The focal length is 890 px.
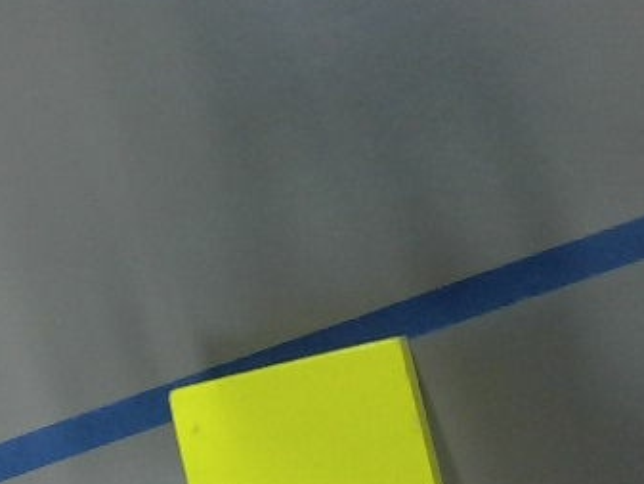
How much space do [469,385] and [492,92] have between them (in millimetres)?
75

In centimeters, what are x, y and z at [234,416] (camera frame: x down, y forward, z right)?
(3.6, 18.0, -1.8)

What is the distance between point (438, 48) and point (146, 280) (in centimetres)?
9.8

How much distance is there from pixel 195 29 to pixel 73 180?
5.3 cm

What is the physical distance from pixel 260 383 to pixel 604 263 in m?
0.095

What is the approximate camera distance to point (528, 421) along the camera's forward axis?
219 mm

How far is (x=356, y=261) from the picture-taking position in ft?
0.754

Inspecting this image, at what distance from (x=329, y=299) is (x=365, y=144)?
0.042 m

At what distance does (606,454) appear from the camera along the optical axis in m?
0.216

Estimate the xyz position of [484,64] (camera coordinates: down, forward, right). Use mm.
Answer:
(-46, 232, 42)

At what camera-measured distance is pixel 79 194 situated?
0.242 meters

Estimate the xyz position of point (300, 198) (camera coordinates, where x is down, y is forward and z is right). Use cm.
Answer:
(-1.2, 23.4, -0.6)

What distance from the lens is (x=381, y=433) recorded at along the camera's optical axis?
17.6 centimetres

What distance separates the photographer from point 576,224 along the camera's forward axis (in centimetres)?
22.4

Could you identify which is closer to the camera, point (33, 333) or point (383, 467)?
point (383, 467)

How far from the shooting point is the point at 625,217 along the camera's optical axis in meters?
0.223

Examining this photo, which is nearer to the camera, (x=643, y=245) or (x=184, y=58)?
(x=643, y=245)

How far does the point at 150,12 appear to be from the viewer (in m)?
0.246

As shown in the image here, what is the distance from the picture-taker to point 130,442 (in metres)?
0.232

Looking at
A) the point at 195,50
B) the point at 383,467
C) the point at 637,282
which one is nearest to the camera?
the point at 383,467

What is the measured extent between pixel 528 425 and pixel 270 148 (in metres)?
0.097

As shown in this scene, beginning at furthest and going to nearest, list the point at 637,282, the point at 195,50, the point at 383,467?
the point at 195,50
the point at 637,282
the point at 383,467
